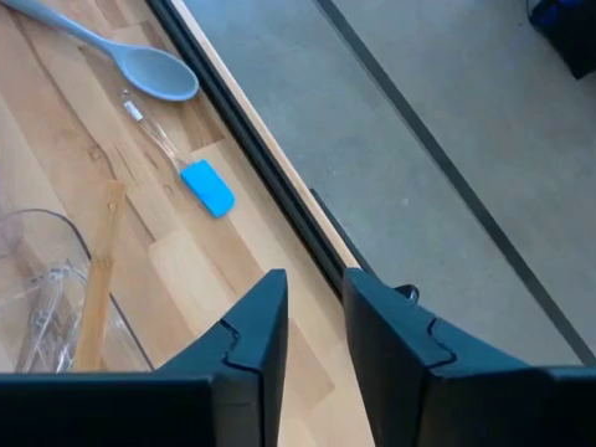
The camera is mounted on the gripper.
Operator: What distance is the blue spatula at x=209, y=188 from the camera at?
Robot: 16.1 inches
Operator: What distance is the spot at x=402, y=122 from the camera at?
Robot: 66.7 inches
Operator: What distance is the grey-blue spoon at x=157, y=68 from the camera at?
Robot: 16.7 inches
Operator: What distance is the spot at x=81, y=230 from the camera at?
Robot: 14.2 inches
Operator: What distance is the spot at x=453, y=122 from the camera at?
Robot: 70.7 inches
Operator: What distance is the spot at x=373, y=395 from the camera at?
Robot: 3.4 inches
